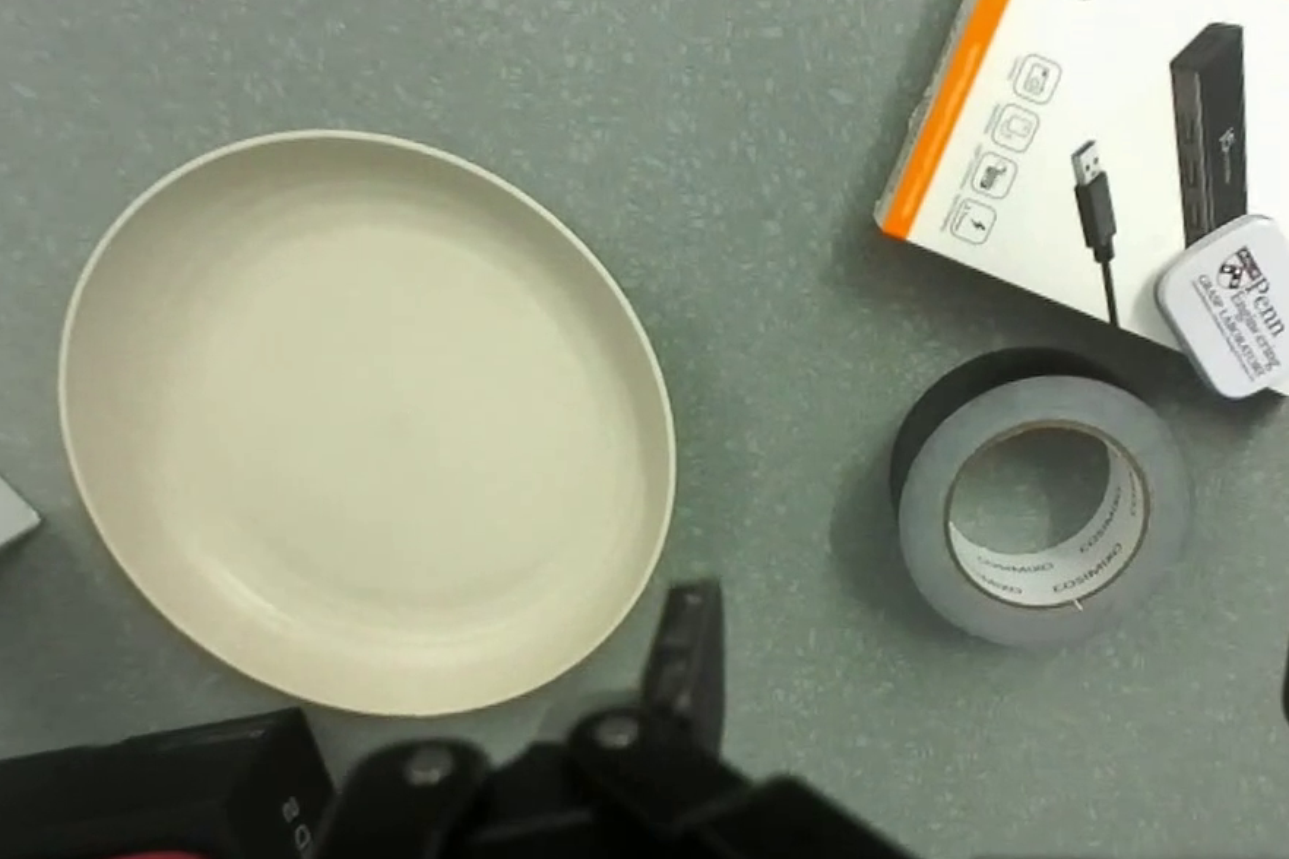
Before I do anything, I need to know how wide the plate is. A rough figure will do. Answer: about 0.25 m
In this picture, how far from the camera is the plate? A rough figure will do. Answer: about 0.47 m
